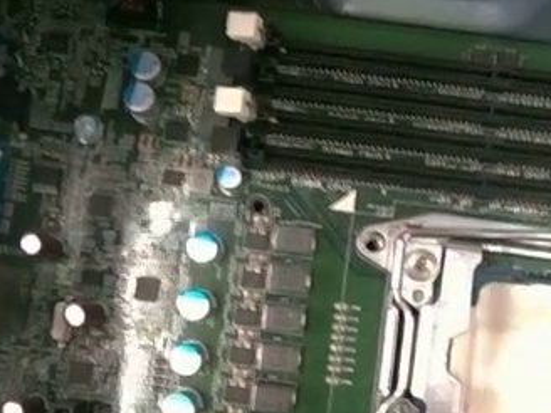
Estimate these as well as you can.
**Question:** From where this photo was taken, how far away is pixel 217,79, in millimeters?
**Answer:** About 191 mm.

**Question:** From where this photo was taken, how far away is the metal-framed socket at 415,314, in millimeters?
**Answer:** About 173 mm.

**Question:** From where this photo was taken, how far away is the cpu at 540,353, in millimeters?
**Answer:** About 167 mm.

